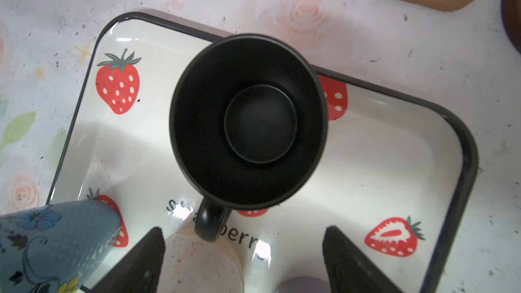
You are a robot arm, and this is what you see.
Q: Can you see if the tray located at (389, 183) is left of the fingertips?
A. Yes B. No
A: B. No
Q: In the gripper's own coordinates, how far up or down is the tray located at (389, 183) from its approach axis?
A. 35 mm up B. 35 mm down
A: B. 35 mm down
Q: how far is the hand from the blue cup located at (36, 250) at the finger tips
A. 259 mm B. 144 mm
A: B. 144 mm
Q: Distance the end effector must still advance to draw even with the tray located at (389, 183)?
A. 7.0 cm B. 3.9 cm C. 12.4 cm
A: A. 7.0 cm
